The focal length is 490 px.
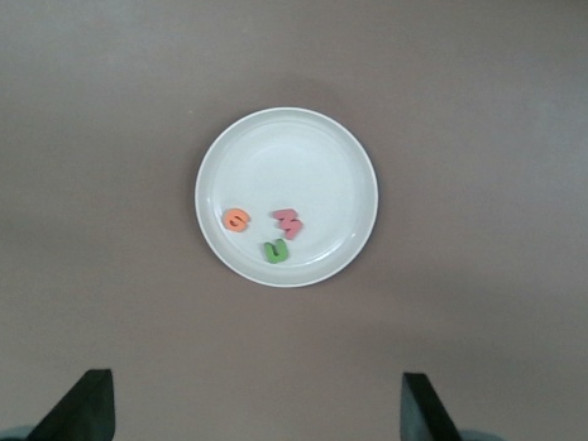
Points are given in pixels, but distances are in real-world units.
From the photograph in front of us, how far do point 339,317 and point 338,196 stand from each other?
5.74 inches

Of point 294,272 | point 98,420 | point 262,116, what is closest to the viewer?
point 98,420

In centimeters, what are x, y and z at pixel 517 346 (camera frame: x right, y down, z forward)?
(26.7, 15.1, 58.5)

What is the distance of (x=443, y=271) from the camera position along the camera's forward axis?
0.571 m

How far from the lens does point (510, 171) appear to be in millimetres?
550

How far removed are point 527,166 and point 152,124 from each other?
426 millimetres

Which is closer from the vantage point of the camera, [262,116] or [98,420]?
[98,420]

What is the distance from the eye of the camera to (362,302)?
57.8 centimetres

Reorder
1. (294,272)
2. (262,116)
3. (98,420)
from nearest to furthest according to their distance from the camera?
(98,420)
(262,116)
(294,272)

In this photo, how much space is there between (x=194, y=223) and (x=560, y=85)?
17.27 inches

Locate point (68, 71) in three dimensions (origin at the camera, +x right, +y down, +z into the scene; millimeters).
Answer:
(-250, -166, 536)

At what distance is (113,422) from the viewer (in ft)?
0.507

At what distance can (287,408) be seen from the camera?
1.977ft

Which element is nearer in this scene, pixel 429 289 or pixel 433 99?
pixel 433 99

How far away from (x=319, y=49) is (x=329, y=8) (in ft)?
0.149

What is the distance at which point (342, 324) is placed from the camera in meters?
0.583

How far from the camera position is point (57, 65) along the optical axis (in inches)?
21.06

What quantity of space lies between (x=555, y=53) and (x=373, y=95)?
0.670 ft

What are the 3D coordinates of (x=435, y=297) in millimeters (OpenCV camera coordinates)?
(166, 90, 576)

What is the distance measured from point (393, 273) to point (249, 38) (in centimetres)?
31.1

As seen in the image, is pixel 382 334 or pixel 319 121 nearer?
pixel 319 121

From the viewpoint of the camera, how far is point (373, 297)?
57.7 cm

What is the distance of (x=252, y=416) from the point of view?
0.605 metres
